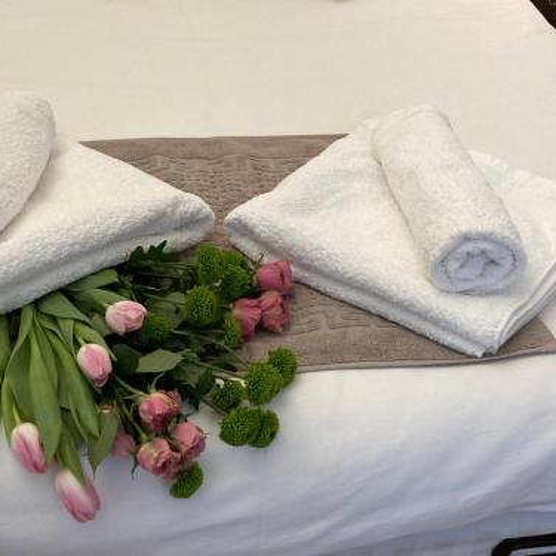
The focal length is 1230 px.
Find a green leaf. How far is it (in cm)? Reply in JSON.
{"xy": [43, 401], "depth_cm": 126.2}
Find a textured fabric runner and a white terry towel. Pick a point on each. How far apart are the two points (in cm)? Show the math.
Textured fabric runner: at (309, 309), depth ≈ 144.1 cm
White terry towel: at (448, 203), depth ≈ 140.8 cm
Offset in the image plane ≈ 19.8 cm
Depth offset = 144.1 − 140.8 = 3.3 cm
Total distance = √(offset in the image plane² + depth offset²) = √(19.8² + 3.3²) = 20.1 cm
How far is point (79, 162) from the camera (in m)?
1.542
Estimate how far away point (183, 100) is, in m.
1.884
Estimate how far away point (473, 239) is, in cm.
137.7
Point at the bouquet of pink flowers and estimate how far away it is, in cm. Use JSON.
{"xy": [135, 368], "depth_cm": 130.2}
